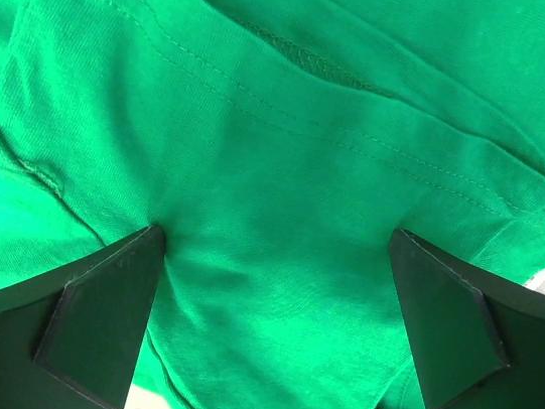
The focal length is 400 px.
Query: Given the spot at pixel [385, 253] and the spot at pixel [43, 371], return the one closer to the camera. Tell me briefly.
Result: the spot at pixel [43, 371]
Query: Compared with the spot at pixel [497, 313], is the spot at pixel [17, 247] closer to the camera? True or false?
Result: false
Query: Compared with the spot at pixel [322, 64], is the spot at pixel [421, 226] farther from the camera? True or false?
Result: true
